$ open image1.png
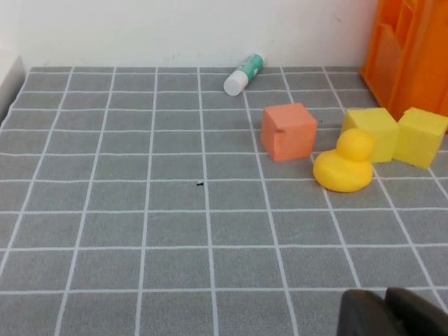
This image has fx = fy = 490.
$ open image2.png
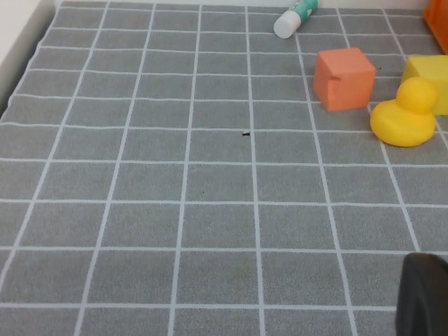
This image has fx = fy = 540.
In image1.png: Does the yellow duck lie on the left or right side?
right
